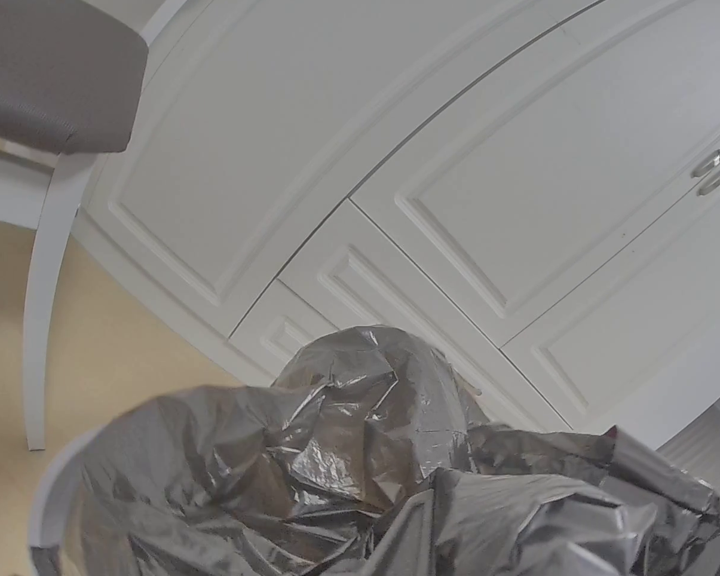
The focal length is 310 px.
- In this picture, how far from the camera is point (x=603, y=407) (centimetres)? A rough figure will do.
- Approximately 59 centimetres.
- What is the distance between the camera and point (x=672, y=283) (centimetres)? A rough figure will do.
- Approximately 46 centimetres.
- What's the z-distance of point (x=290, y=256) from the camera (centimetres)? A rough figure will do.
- Approximately 54 centimetres.
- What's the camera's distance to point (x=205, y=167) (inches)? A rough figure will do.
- Approximately 20 inches.
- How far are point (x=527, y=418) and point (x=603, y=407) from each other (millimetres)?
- Approximately 228 millimetres.
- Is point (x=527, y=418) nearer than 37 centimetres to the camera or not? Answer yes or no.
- No.
